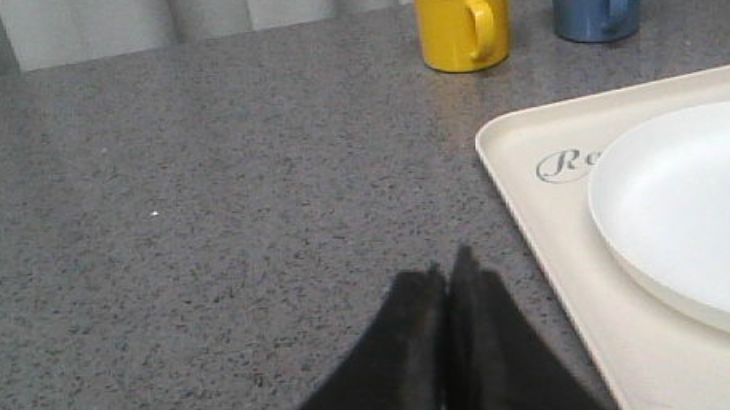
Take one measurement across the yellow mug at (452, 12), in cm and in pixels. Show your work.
True span ≈ 6.8 cm
Endpoints: (417, 12), (508, 12)
Apparent span = 508 − 417 = 91 px
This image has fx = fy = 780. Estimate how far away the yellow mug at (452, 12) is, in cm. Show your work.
Depth = focal length × true span ÷ apparent span = 780 × 6.8 ÷ 91 = 58.3 cm
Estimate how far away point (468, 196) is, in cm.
44.1
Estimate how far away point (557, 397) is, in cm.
8.3
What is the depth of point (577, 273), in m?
0.370
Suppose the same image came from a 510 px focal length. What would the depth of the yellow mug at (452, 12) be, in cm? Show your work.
Depth = focal length × true span ÷ apparent span = 510 × 6.8 ÷ 91 = 38.1 cm
